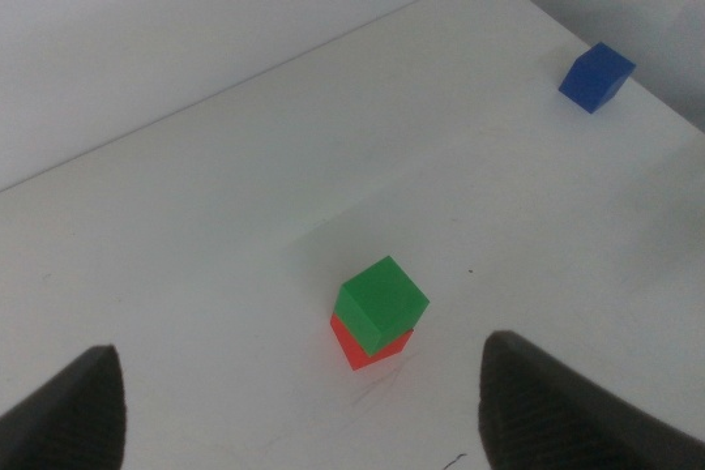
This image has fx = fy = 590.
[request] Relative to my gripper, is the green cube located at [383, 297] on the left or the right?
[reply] Right.
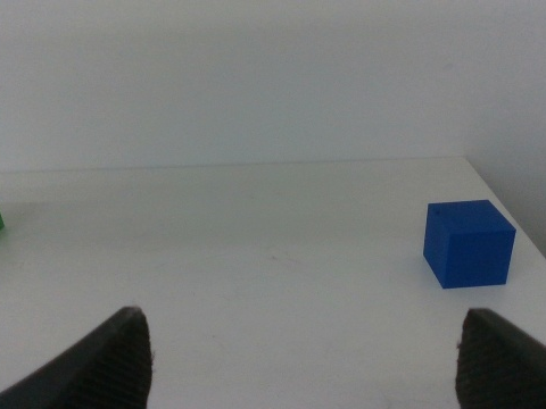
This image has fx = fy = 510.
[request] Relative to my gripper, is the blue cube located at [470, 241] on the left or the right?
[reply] Right.
